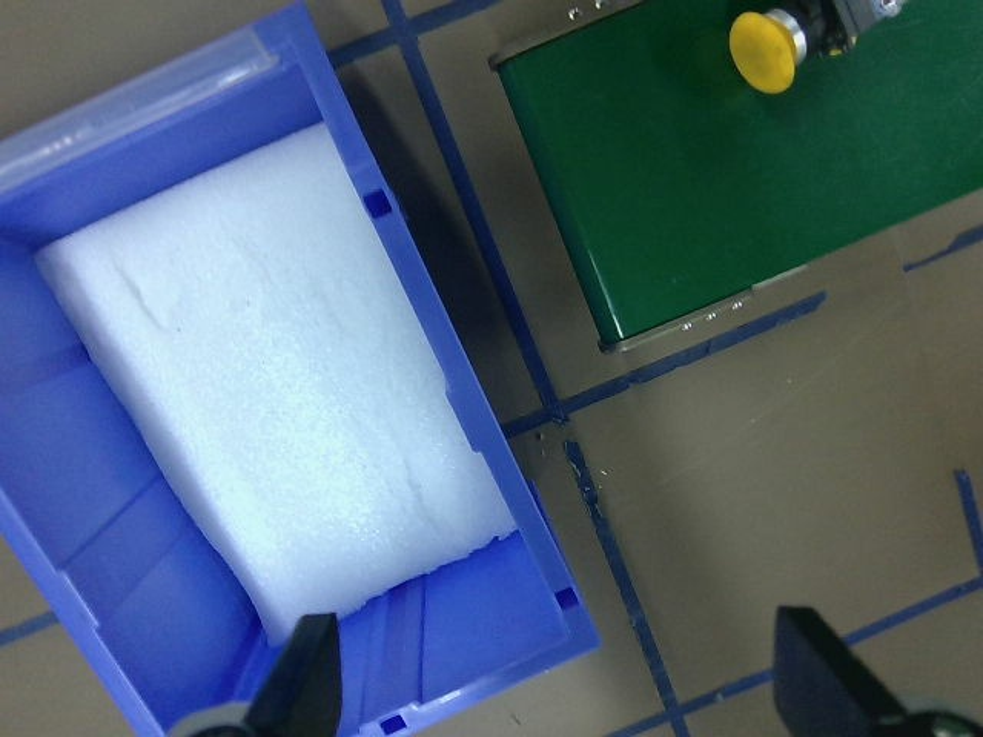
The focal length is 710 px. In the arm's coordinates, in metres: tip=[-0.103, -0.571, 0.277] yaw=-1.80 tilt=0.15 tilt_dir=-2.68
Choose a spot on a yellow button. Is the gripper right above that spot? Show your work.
Yellow button: pixel (762, 45)
Where the gripper would land: (491, 429)
Offset right in the picture ≈ 0.134 m
Offset up in the picture ≈ 0.167 m
Picture right, in the arm's axes = (cos(yaw), sin(yaw)) = (cos(-1.80), sin(-1.80)) = (-0.227, -0.974)
Picture up, in the arm's axes = (-sin(yaw), cos(yaw)) = (0.974, -0.227)
Move = offset right × picture right + offset up × picture up = 0.134 × (-0.227, -0.974) + 0.167 × (0.974, -0.227) = (0.132, -0.168) m
Goal = tip + move = (-0.103, -0.571) + (0.132, -0.168) = (0.029, -0.739) m
Distance to move = √(0.132² + (-0.168)²) = 0.214 m
Lined up (within 0.02 m)? 0.214 ≥ 0.02, so no
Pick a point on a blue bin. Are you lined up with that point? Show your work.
Blue bin: pixel (148, 599)
Where the gripper would land: (491, 429)
Offset right in the picture ≈ -0.166 m
Offset up in the picture ≈ -0.090 m
Picture right, in the arm's axes = (cos(yaw), sin(yaw)) = (cos(-1.80), sin(-1.80)) = (-0.227, -0.974)
Picture up, in the arm's axes = (-sin(yaw), cos(yaw)) = (0.974, -0.227)
Move = offset right × picture right + offset up × picture up = -0.166 × (-0.227, -0.974) + (-0.090) × (0.974, -0.227) = (-0.050, 0.182) m
Goal = tip + move = (-0.103, -0.571) + (-0.050, 0.182) = (-0.153, -0.389) m
Distance to move = √((-0.050)² + 0.182²) = 0.189 m
Lined up (within 0.02 m)? 0.189 ≥ 0.02, so no
